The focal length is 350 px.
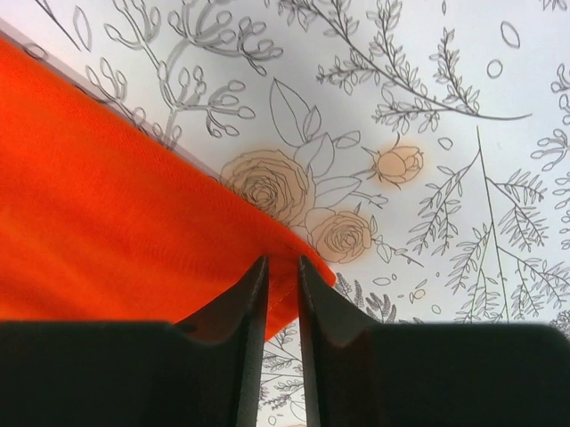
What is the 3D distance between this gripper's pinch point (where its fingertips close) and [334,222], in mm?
28

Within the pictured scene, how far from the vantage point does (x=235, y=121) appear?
0.416 ft

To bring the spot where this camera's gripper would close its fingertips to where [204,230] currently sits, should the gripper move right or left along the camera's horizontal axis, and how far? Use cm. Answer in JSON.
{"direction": "left", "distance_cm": 3.2}

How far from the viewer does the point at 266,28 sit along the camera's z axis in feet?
0.372

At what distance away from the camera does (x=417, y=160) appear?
142 mm

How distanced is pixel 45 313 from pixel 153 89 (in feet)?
0.374

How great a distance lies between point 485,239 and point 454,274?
0.074 feet

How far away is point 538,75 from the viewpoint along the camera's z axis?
13.0cm

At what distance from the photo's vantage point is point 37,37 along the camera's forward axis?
0.354 ft

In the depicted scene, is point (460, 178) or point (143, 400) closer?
point (143, 400)

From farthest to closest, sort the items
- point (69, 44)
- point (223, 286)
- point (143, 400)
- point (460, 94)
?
point (223, 286) > point (460, 94) > point (69, 44) > point (143, 400)

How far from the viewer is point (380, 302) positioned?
7.00 inches

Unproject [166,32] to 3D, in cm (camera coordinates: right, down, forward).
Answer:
(-3.8, -5.9, 11.1)

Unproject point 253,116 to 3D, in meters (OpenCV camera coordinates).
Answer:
(-0.012, -0.036, 0.127)

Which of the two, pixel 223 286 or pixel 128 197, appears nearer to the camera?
pixel 128 197

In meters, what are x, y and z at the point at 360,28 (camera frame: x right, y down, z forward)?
(0.025, -0.063, 0.116)

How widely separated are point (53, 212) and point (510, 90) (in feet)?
0.596

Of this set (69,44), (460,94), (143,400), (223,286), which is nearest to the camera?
(143,400)

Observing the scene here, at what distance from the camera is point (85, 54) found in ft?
0.365

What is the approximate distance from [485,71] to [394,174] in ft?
0.161

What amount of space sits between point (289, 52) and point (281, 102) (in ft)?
0.055

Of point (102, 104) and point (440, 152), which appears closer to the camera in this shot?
point (102, 104)

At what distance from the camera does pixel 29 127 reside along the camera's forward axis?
118 millimetres

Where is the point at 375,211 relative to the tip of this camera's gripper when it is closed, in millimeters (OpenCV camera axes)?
(40, -22, 2)

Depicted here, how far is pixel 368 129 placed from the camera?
133mm

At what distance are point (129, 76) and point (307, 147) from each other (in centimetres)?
6.6

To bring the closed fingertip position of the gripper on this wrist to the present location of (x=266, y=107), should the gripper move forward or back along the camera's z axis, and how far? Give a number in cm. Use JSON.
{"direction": "back", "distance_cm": 2.4}
